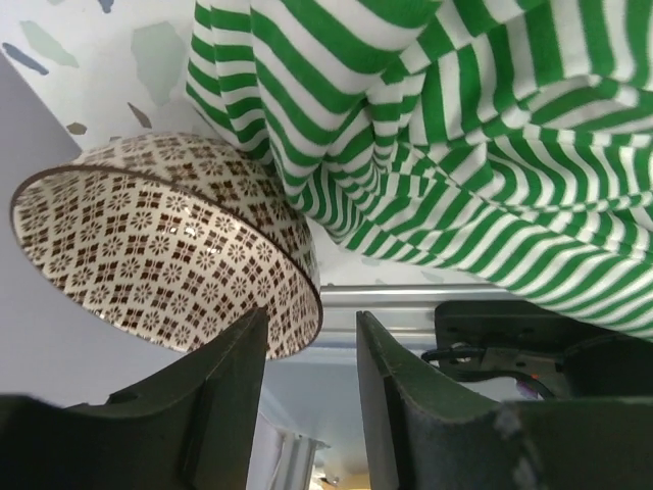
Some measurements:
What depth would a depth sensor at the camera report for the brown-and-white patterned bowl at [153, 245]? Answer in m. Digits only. 0.192
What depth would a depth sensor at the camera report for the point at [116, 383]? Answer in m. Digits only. 0.252
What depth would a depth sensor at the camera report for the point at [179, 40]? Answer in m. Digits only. 0.139
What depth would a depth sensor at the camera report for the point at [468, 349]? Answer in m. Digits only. 0.252
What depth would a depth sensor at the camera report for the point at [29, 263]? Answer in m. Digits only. 0.196
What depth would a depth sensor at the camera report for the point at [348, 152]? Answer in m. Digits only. 0.106
